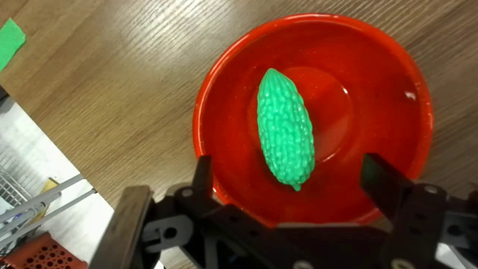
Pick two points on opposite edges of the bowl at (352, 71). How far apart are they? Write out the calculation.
Actual span ≈ 16.3 cm
Opposite edges: (193, 122), (432, 116)
Span in the image = √((432 - 193)² + (122 - 116)²) = 239 px
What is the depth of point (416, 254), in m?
0.073
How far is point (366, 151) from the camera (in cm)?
23.1
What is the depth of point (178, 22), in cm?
23.5
